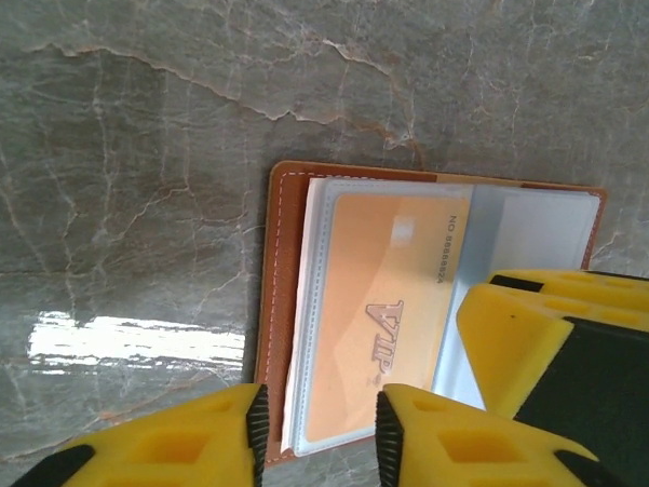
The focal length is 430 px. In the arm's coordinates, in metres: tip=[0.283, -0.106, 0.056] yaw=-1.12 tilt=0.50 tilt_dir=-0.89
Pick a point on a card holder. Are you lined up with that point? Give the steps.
Card holder: pixel (276, 299)
Spot straight below the gripper: (258, 322)
Error right in the image ≈ 0.006 m
Error up in the image ≈ 0.006 m
Image right, in the arm's axes = (cos(yaw), sin(yaw)) = (cos(-1.12), sin(-1.12)) = (0.436, -0.900)
Image up, in the arm's axes = (-sin(yaw), cos(yaw)) = (0.900, 0.436)
Move = error right × image right + error up × image up = 0.006 × (0.436, -0.900) + 0.006 × (0.900, 0.436) = (0.008, -0.003) m
New position = tip + move = (0.283, -0.106) + (0.008, -0.003) = (0.291, -0.109) m
Distance to move = √(0.008² + (-0.003)²) = 0.009 m
Lined up (within 0.02 m)? 0.009 < 0.02, so yes
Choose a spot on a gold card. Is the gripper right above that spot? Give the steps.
Gold card: pixel (376, 310)
Spot straight below the gripper: (258, 322)
Error right in the image ≈ 0.039 m
Error up in the image ≈ -0.004 m
Image right, in the arm's axes = (cos(yaw), sin(yaw)) = (cos(-1.12), sin(-1.12)) = (0.436, -0.900)
Image up, in the arm's axes = (-sin(yaw), cos(yaw)) = (0.900, 0.436)
Move = error right × image right + error up × image up = 0.039 × (0.436, -0.900) + (-0.004) × (0.900, 0.436) = (0.013, -0.037) m
New position = tip + move = (0.283, -0.106) + (0.013, -0.037) = (0.296, -0.143) m
Distance to move = √(0.013² + (-0.037)²) = 0.039 m
Lined up (within 0.02 m)? 0.039 ≥ 0.02, so no
